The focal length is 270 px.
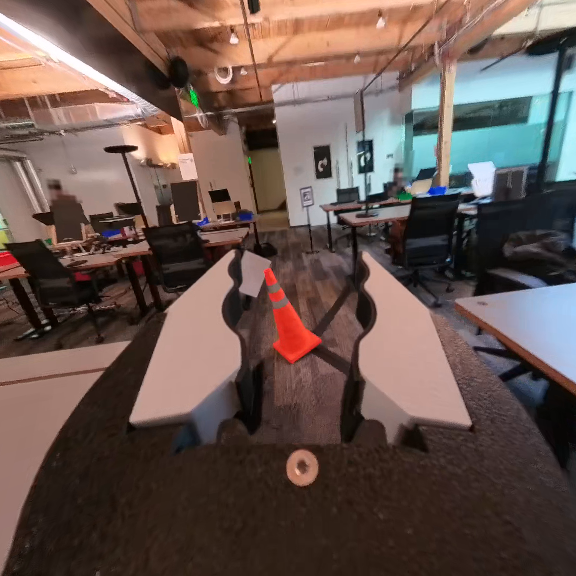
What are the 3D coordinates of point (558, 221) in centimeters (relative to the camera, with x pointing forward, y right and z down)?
(234.4, 248.5, -62.4)

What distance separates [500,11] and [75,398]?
18.917 ft

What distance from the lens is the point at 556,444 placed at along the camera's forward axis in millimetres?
791

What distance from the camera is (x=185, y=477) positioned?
50 millimetres

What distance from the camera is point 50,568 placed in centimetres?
4.4

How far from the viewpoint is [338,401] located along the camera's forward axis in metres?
1.606

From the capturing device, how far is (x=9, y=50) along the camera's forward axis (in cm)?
335.0

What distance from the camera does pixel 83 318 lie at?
3367 millimetres

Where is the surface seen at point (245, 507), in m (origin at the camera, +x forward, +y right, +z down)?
(0.046, -0.007, 0.036)

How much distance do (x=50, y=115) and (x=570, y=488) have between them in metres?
7.524

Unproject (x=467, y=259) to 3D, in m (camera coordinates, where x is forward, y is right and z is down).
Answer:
(2.753, 1.901, -0.319)

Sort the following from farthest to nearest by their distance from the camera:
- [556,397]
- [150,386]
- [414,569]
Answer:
[556,397]
[150,386]
[414,569]

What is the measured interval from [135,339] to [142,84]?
173.61 inches

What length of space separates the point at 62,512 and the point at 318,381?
183.6 centimetres

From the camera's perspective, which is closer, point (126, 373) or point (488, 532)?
point (488, 532)

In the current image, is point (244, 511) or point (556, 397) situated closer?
point (244, 511)

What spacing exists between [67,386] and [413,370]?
3.485 ft

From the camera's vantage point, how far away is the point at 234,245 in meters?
3.502

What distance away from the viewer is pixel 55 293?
8.647 ft

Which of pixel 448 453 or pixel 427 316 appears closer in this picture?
pixel 448 453

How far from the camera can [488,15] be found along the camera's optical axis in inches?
135.99

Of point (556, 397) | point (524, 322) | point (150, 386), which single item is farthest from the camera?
point (524, 322)

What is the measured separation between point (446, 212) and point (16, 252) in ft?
12.142
